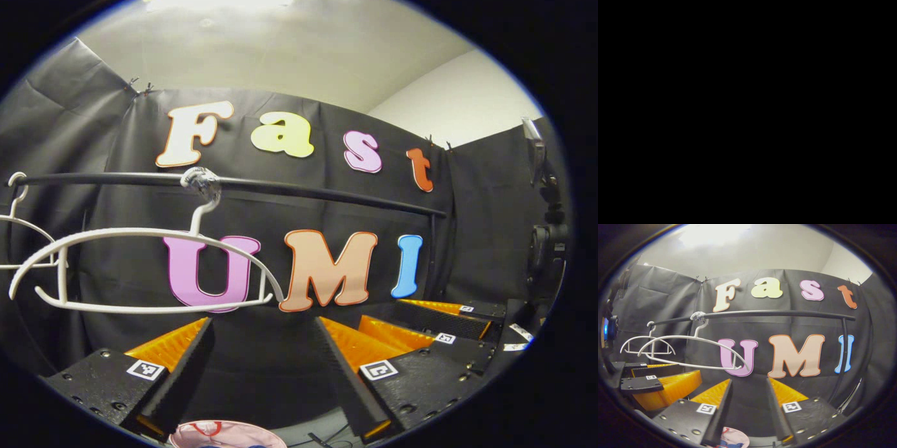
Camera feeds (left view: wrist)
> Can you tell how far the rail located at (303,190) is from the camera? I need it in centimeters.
25.4 cm or so.
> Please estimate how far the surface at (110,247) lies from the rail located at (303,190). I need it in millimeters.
Somewhere around 655 mm.
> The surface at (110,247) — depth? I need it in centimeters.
45.6 cm from the camera.
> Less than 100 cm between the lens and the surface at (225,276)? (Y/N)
Y
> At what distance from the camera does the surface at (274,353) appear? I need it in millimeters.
Depth: 550 mm.
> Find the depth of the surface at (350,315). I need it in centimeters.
Approximately 61.8 cm.
